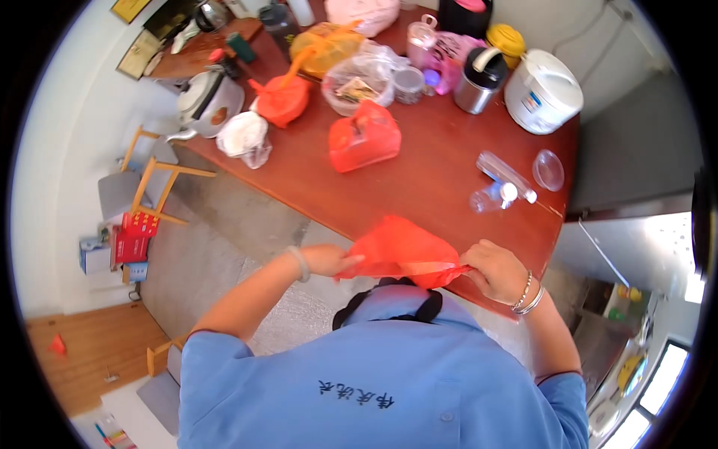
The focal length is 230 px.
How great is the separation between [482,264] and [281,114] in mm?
614

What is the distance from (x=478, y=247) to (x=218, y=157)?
0.88 metres

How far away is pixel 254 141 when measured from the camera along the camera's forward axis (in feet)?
1.92

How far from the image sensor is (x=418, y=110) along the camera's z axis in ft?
1.93

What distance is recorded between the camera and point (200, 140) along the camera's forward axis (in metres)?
0.72

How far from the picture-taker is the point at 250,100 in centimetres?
63.6

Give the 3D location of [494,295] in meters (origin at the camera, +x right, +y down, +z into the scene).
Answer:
(0.190, 0.102, 0.279)

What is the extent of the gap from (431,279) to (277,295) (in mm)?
274

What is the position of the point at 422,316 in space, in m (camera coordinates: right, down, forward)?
(0.096, 0.145, 0.336)

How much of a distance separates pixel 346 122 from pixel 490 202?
0.43 meters

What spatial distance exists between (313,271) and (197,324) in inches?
8.48

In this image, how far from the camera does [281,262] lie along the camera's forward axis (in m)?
0.34

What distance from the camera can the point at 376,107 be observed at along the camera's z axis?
1.547 ft

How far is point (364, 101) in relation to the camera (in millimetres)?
475

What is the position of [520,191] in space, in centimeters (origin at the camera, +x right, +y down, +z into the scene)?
(44.5, -9.3, 52.8)

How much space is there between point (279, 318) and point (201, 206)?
109.8 cm

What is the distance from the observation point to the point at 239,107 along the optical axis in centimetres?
65.9

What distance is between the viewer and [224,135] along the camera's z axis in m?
0.58
